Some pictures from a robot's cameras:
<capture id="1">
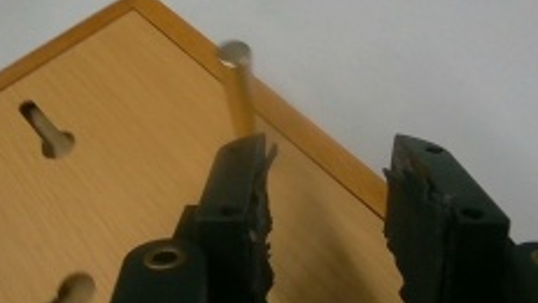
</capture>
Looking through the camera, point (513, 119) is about 170 millimeters away.
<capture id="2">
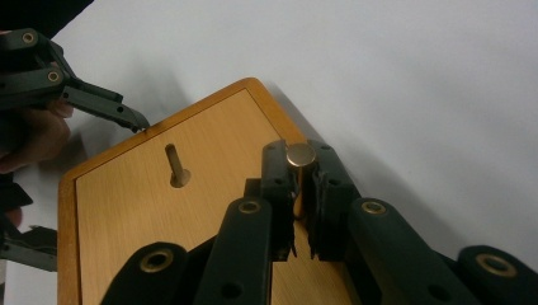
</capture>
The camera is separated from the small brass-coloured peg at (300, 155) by 87 millimeters.
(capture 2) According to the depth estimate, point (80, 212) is 117 millimeters from the camera.
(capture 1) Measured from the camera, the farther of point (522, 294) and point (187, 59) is point (187, 59).
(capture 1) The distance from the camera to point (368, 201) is 155 millimeters.
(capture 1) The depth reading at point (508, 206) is 153 millimeters.
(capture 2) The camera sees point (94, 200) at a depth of 121 millimeters.
